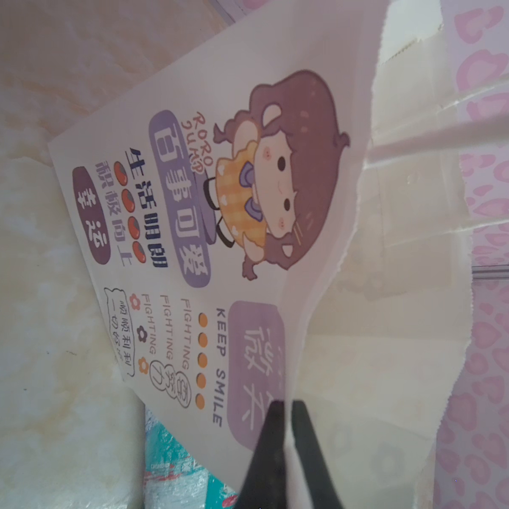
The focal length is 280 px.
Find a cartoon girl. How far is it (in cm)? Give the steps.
Location: (271, 188)
Edge pixels: (251, 93), (306, 252)
Apparent span = √((306 − 251)² + (252 − 93)²) = 168 px
Physical span ≈ 5.9 cm
Distance = focal length × physical span / apparent span = 280 × 5.9 / 168 = 9.8 cm
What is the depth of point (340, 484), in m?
0.111
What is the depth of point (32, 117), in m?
0.241
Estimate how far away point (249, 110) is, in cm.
10.8
